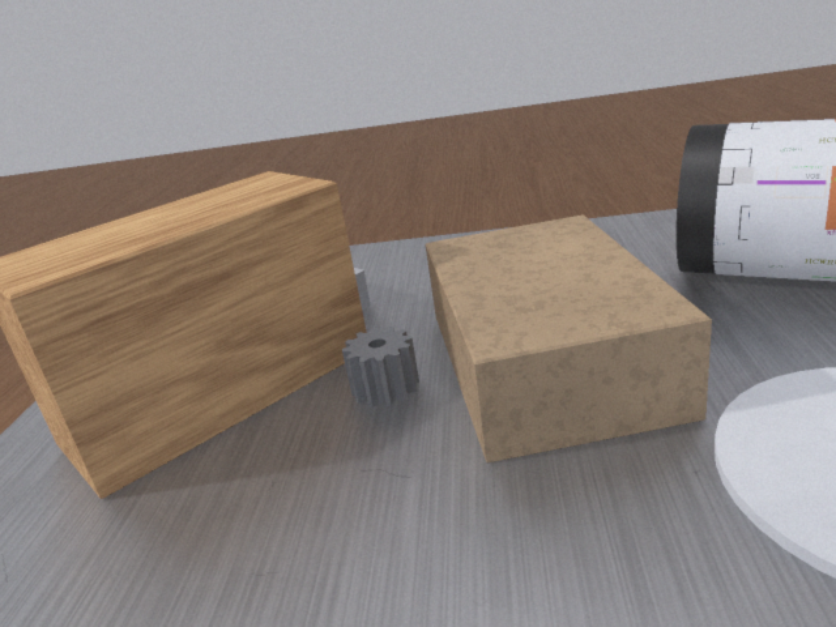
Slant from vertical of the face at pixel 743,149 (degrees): 56 deg
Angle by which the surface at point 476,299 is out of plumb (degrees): 90 deg
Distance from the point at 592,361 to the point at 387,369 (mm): 78 mm
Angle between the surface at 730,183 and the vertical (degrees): 30 deg
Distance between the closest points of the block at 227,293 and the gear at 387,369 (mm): 15 mm
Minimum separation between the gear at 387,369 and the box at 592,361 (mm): 14 mm
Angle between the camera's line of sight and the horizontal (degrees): 26 deg
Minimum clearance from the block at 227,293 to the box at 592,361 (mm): 32 mm
